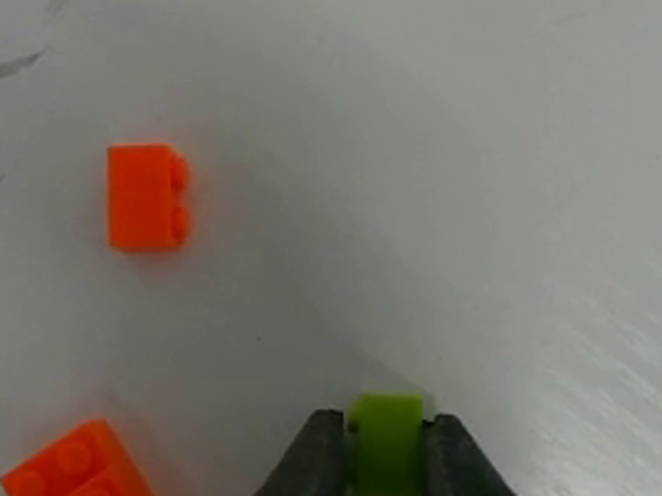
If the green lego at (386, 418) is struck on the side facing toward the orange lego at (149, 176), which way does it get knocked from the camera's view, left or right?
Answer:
right
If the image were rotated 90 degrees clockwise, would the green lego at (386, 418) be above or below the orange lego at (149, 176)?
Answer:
below
